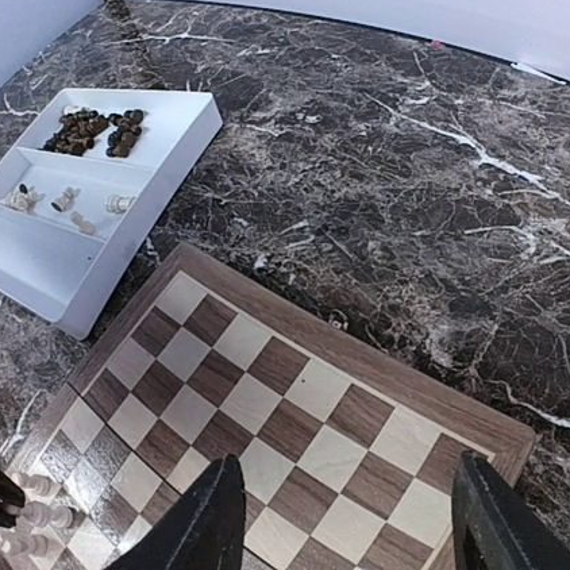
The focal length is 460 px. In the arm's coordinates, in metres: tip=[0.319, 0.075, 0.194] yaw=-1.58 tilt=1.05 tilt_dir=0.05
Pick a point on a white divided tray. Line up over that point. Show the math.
White divided tray: at (60, 272)
Going straight down, the gripper lands at: (382, 507)
Error right in the image ≈ -0.295 m
Error up in the image ≈ 0.185 m
Image right, in the arm's axes = (cos(yaw), sin(yaw)) = (cos(-1.58), sin(-1.58)) = (-0.009, -1.000)
Image up, in the arm's axes = (-sin(yaw), cos(yaw)) = (1.000, -0.009)
Move = error right × image right + error up × image up = -0.295 × (-0.009, -1.000) + 0.185 × (1.000, -0.009) = (0.188, 0.293) m
Target = tip + move = (0.319, 0.075) + (0.188, 0.293) = (0.507, 0.368) m
Length of the move = √(0.188² + 0.293²) = 0.348 m
Lined up already (within 0.02 m)? 0.348 ≥ 0.02, so no
